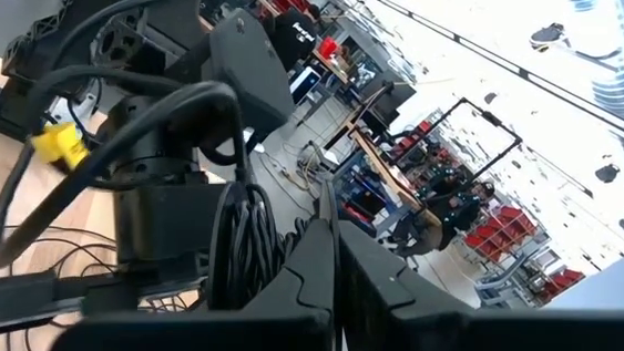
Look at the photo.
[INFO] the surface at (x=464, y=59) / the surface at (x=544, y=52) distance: 1.0 m
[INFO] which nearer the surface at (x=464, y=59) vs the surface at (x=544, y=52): the surface at (x=544, y=52)
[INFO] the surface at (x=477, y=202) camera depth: 3.6 m
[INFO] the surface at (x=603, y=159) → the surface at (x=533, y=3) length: 2.0 m
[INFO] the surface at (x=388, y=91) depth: 3.8 m
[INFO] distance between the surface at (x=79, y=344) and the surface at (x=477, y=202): 3.9 m
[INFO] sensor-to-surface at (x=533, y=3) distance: 3.5 m
